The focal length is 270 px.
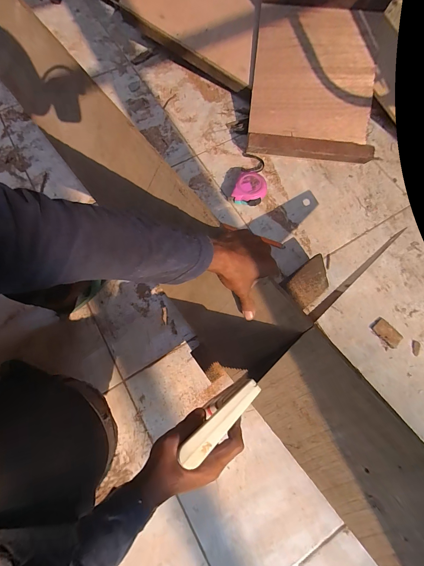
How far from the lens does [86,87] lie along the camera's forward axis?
488mm

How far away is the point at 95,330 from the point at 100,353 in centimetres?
4.9

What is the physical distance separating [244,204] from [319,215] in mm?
185

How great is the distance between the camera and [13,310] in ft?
1.85

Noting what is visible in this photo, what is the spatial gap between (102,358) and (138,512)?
0.29 metres

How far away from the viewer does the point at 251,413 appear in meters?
0.53

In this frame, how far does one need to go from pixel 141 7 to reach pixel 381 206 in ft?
2.72

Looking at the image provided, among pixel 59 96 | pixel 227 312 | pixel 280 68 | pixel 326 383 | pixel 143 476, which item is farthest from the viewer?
pixel 280 68

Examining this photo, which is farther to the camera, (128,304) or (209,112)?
(209,112)

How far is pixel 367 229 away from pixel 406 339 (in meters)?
0.26

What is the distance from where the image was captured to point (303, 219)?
0.66m

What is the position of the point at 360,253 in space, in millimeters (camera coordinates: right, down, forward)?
(346, -71, 640)

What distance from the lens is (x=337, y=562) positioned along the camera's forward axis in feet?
1.57

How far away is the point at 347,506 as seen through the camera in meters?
0.44

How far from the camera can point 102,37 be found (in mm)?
805

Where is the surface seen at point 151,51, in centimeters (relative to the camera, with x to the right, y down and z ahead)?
(-18.3, -70.2, 77.4)

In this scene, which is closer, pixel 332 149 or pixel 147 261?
pixel 147 261

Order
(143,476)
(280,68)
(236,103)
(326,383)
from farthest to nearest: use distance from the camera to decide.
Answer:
(236,103) → (280,68) → (326,383) → (143,476)

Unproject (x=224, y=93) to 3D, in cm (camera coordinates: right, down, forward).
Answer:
(3.5, -55.2, 75.8)

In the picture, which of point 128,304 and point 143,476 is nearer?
point 143,476

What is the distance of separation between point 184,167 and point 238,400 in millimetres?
568

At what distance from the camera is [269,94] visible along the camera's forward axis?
682 mm

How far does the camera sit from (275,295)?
0.41m
